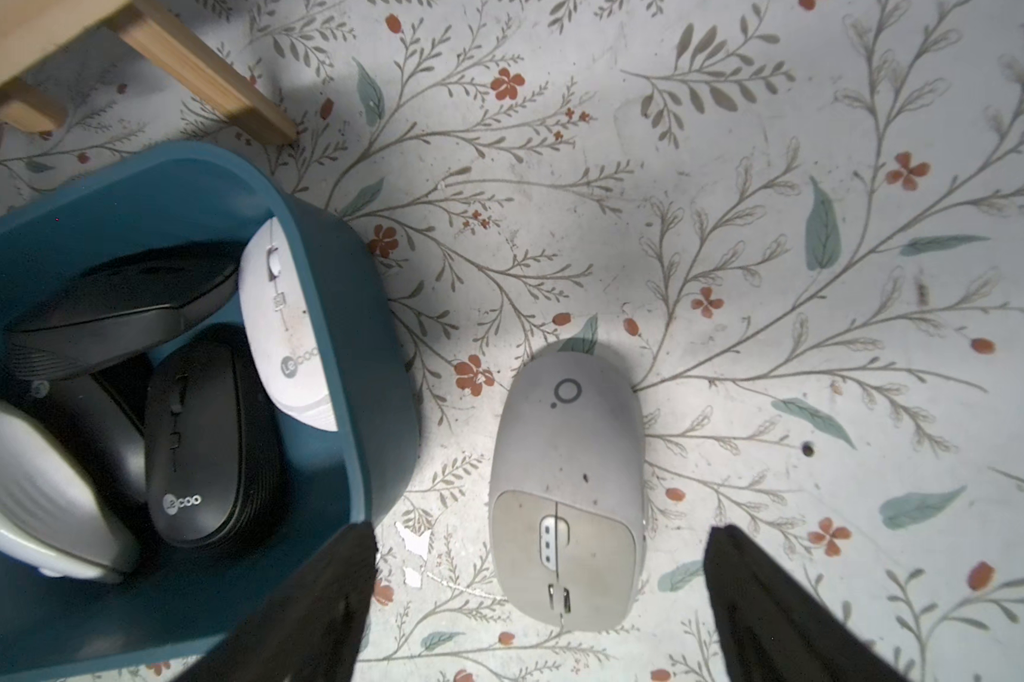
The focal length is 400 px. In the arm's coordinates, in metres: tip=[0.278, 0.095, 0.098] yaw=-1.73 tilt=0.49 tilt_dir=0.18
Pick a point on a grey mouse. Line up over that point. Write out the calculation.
Grey mouse: at (569, 499)
Going straight down, the gripper lands at: (573, 465)
Gap right in the image ≈ -0.001 m
Gap up in the image ≈ -0.011 m
Image right, in the arm's axes = (cos(yaw), sin(yaw)) = (cos(-1.73), sin(-1.73)) = (-0.159, -0.987)
Image up, in the arm's axes = (-sin(yaw), cos(yaw)) = (0.987, -0.159)
Move = gap right × image right + gap up × image up = -0.001 × (-0.159, -0.987) + (-0.011) × (0.987, -0.159) = (-0.011, 0.003) m
Target = tip + move = (0.278, 0.095) + (-0.011, 0.003) = (0.267, 0.098) m
Length of the move = √((-0.011)² + 0.003²) = 0.011 m
Already lined up (within 0.02 m)? 0.011 < 0.02, so yes
